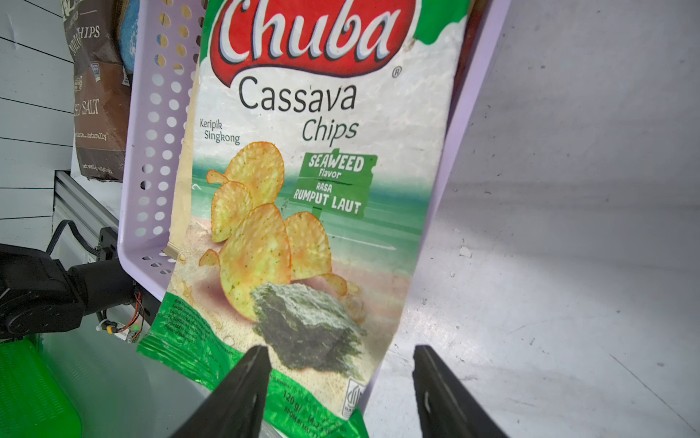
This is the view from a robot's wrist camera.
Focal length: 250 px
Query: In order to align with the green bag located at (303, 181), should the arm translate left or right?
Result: Left.
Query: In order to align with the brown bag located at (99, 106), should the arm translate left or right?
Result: Left.
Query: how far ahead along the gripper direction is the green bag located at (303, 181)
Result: 3 inches.
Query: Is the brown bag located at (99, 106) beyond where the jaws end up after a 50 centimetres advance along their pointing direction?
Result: No.
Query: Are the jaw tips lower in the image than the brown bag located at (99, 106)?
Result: Yes.
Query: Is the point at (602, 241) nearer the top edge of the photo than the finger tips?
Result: Yes.
